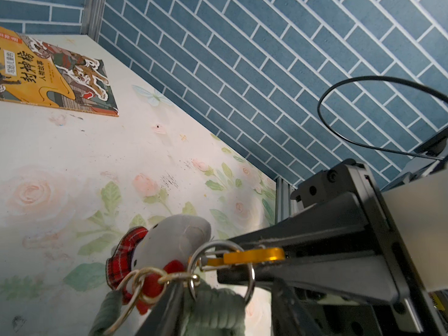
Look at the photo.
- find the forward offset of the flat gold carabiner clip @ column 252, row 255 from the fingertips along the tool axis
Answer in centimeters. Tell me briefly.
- About 0.8 centimeters, forward only.
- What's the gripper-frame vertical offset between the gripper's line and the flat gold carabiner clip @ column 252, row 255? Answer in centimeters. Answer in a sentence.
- Nudge it 0.7 centimeters up.
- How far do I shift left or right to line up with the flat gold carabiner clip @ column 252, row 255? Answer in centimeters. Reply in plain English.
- 1.2 centimeters to the right to line up with the flat gold carabiner clip @ column 252, row 255.
